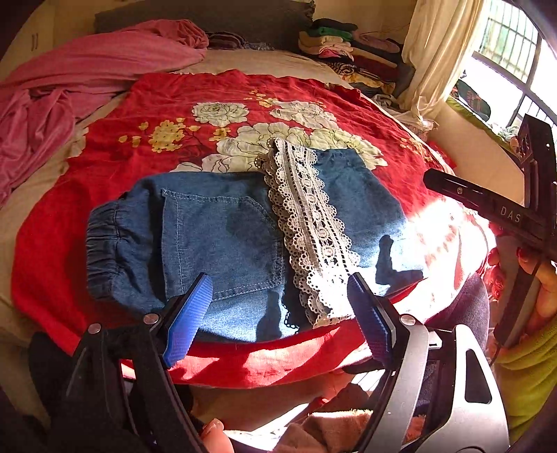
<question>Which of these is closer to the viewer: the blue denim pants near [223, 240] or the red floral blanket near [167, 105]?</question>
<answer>The blue denim pants.</answer>
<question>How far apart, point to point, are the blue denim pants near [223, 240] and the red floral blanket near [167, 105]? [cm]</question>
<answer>About 36.3 cm.</answer>
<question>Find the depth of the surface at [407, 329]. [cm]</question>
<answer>About 6.2 cm.</answer>
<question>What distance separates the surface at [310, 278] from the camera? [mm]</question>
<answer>About 179 mm.</answer>
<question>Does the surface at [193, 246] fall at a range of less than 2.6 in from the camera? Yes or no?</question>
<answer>No.</answer>
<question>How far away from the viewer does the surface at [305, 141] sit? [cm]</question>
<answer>About 35.1 cm.</answer>
